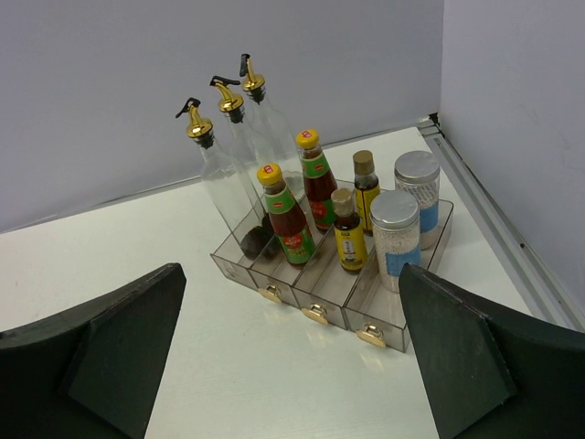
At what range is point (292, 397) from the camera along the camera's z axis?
45.5cm

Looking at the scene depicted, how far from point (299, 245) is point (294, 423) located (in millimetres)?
238

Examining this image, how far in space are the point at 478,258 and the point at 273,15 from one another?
20.85 inches

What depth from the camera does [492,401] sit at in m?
0.077

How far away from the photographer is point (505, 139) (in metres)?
0.555

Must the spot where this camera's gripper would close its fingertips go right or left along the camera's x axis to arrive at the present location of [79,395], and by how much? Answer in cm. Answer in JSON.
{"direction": "left", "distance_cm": 4.6}

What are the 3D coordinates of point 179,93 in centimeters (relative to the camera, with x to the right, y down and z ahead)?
(-22.2, -25.1, 72.5)

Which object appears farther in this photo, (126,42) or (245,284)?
(126,42)

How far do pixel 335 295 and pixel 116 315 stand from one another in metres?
0.470

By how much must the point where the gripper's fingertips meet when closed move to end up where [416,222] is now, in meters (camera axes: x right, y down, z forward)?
(0.152, -0.015, 0.280)

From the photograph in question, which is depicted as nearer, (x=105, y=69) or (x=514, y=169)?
(x=514, y=169)

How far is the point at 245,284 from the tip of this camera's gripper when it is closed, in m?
0.459

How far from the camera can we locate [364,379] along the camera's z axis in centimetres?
44.8

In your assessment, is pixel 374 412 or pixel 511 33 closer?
pixel 374 412

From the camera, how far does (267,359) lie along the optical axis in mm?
498

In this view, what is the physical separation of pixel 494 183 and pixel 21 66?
2.898 feet

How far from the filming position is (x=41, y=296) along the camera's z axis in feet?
2.326

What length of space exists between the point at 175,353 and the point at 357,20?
647 millimetres

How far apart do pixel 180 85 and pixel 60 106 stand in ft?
0.820

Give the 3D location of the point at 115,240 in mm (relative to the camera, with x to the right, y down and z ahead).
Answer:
(-373, 49, 771)

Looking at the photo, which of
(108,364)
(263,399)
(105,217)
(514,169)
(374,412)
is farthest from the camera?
(105,217)

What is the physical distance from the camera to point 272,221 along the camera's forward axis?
52.5 centimetres

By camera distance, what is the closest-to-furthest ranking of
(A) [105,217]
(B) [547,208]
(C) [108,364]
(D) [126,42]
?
1. (C) [108,364]
2. (B) [547,208]
3. (D) [126,42]
4. (A) [105,217]

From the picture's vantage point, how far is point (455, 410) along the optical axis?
0.096 m

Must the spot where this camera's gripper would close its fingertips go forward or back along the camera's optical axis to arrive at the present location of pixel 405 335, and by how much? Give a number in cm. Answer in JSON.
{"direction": "forward", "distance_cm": 28.5}

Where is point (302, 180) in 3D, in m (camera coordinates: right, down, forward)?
(0.023, -0.066, 0.639)

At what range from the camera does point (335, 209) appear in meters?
0.470
